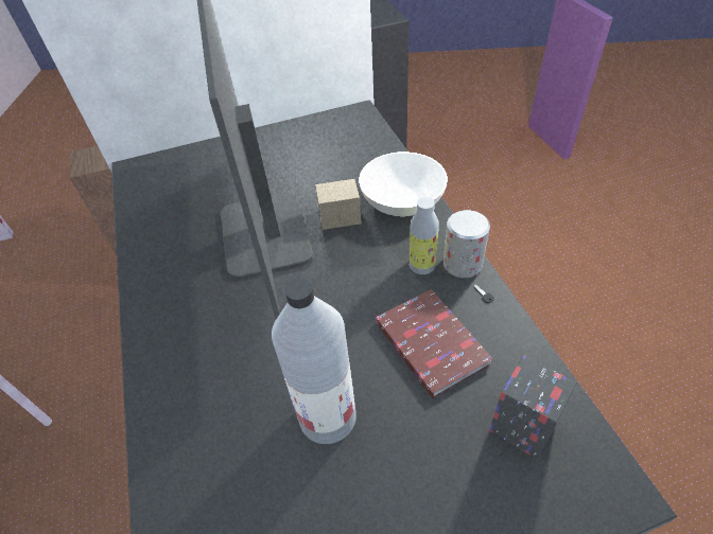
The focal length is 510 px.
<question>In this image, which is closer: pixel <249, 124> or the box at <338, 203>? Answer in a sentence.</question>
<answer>Pixel <249, 124> is closer.</answer>
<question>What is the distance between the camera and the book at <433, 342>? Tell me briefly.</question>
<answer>Approximately 0.843 meters.</answer>
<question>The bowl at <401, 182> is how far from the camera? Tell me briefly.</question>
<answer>About 1.137 meters.</answer>
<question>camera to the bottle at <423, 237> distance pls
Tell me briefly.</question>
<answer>Maybe 0.892 meters.</answer>
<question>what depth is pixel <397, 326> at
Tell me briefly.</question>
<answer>0.868 meters or so.</answer>
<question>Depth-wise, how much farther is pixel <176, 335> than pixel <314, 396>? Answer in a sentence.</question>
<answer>My estimate is 0.259 meters.</answer>
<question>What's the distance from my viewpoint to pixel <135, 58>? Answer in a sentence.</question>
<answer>The depth is 1.118 meters.</answer>
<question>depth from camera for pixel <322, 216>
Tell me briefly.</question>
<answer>Roughly 1.034 meters from the viewpoint.</answer>
